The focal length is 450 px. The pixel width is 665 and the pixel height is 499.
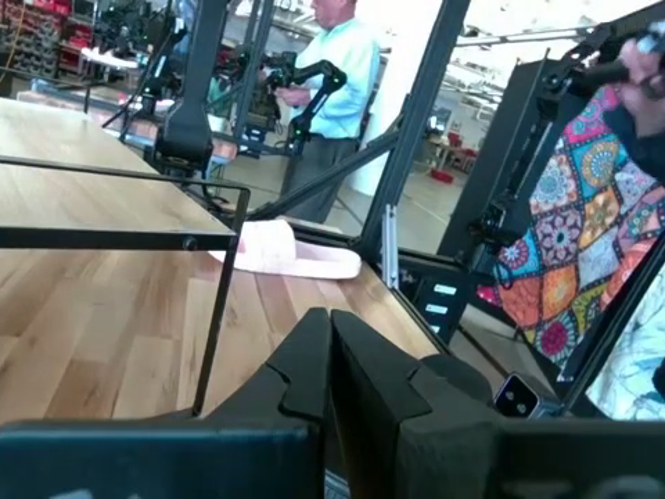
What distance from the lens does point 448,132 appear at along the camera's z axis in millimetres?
3491

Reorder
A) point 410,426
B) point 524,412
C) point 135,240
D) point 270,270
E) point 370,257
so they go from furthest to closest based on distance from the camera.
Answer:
point 370,257 > point 270,270 > point 524,412 > point 135,240 > point 410,426

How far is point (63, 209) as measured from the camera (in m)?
0.22

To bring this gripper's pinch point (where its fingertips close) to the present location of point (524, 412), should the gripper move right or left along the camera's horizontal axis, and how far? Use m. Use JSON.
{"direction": "right", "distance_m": 0.185}

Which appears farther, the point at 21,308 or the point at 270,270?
the point at 270,270

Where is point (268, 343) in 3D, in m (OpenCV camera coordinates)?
(-0.064, 0.091, 0.435)

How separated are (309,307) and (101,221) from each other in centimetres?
33.0

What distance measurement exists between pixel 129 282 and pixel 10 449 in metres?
0.46

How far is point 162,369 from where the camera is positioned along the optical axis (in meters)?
0.35

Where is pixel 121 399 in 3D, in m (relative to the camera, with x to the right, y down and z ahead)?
(-0.148, 0.106, 0.302)

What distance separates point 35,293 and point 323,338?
0.40 m

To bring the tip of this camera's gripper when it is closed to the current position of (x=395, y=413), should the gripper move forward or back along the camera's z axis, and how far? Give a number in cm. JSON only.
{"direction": "back", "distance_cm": 4.9}

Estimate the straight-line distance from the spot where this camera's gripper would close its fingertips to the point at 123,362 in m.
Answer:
0.29

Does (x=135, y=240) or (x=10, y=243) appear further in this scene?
(x=135, y=240)

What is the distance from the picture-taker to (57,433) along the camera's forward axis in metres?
0.03

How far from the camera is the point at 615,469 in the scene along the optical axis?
0.04 metres

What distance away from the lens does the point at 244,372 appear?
381mm

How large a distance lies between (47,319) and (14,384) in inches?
3.31

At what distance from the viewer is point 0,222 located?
19.2cm

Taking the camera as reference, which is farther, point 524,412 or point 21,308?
point 524,412

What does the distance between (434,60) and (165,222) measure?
57.8cm

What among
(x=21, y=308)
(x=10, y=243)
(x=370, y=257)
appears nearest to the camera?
(x=10, y=243)

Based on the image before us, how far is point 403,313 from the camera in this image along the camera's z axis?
617mm

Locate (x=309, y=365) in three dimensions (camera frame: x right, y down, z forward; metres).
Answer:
(-0.004, 0.019, 0.075)

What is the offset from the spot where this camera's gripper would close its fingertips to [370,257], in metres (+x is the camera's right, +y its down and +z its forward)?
(0.064, -0.006, 0.690)

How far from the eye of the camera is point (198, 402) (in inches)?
12.49
